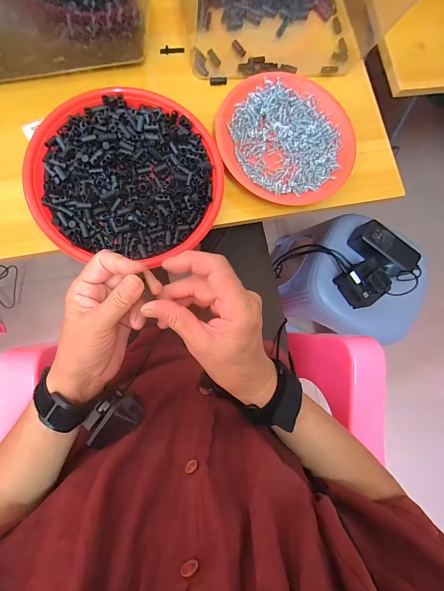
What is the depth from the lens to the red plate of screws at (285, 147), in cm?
39.4
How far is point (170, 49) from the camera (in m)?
0.406
